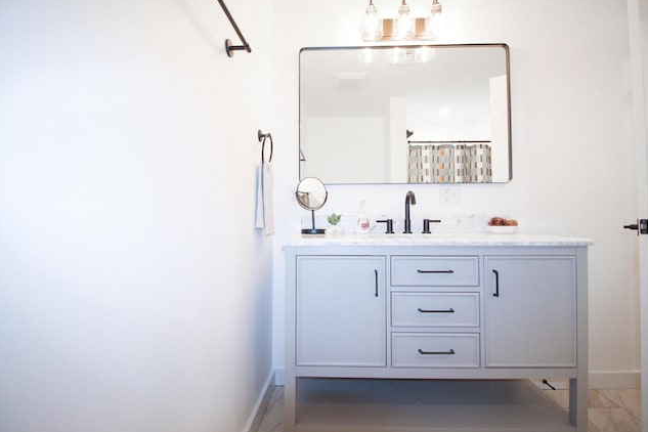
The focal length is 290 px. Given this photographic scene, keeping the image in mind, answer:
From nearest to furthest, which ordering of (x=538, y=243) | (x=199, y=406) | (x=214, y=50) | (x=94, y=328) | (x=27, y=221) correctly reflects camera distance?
1. (x=27, y=221)
2. (x=94, y=328)
3. (x=199, y=406)
4. (x=214, y=50)
5. (x=538, y=243)

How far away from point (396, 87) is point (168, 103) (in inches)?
61.5

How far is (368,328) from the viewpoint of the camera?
1.34 metres

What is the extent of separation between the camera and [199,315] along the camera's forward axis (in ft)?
2.91

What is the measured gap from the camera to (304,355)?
1.35m

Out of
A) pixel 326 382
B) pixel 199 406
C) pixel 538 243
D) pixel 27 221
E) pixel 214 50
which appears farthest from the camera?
pixel 326 382

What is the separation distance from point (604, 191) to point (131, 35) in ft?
8.28

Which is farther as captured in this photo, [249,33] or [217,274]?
[249,33]

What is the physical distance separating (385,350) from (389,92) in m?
1.56

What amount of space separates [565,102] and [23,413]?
8.72 feet

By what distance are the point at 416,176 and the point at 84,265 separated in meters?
1.77

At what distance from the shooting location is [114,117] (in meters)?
0.56

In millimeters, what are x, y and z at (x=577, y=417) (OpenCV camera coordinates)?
(1166, 924, 1320)

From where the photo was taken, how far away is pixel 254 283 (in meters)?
1.49

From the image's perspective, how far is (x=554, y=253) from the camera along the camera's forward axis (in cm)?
133

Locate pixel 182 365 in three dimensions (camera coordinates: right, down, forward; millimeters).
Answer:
(-389, 413, 793)

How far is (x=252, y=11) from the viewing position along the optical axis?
1523 mm

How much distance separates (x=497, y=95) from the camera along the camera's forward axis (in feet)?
6.13

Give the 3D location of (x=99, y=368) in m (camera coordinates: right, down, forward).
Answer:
(-0.40, 0.27, 0.51)

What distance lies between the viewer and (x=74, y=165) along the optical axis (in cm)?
46

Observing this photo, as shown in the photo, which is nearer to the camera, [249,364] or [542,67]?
[249,364]

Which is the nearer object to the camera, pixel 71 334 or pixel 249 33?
pixel 71 334

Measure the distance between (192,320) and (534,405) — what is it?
1.77m
